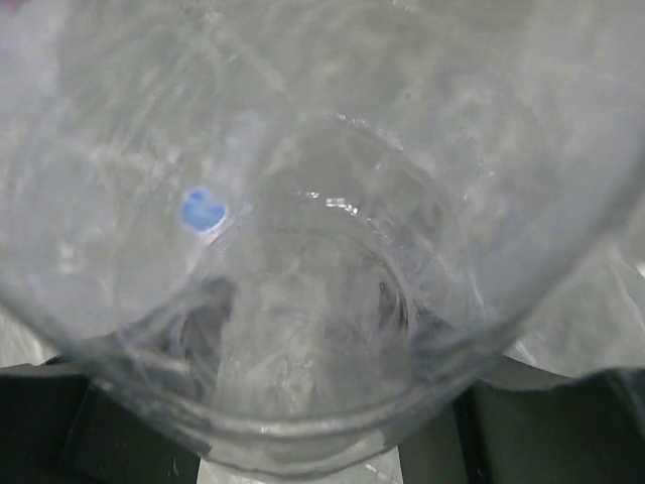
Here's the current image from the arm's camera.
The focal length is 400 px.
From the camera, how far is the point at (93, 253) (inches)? Roughly 11.7 inches.
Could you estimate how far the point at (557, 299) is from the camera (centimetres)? Approximately 22.5 centimetres.
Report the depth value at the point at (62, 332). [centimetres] I'd say 28.4 centimetres.
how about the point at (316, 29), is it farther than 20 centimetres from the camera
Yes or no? Yes.
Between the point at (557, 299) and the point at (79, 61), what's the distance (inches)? That's roughly 16.5 inches.
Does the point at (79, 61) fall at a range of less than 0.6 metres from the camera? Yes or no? Yes.
